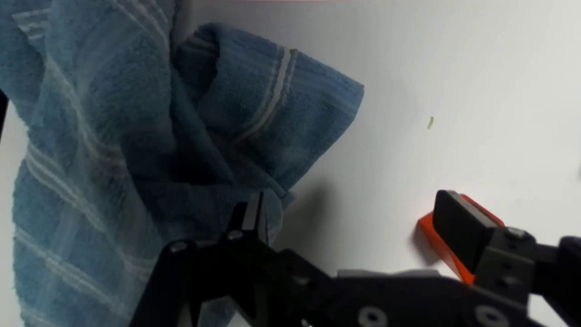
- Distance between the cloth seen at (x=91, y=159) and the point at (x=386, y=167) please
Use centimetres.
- roughly 22.0 centimetres
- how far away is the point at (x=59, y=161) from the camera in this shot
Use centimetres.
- Approximately 16.6 centimetres.
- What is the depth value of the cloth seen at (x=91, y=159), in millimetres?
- Its depth is about 136 millimetres.
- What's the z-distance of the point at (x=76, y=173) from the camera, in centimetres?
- Its depth is about 16.2 centimetres.
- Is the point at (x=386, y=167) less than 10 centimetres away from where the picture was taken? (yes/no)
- no
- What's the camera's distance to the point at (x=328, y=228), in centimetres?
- 28.6 centimetres from the camera.
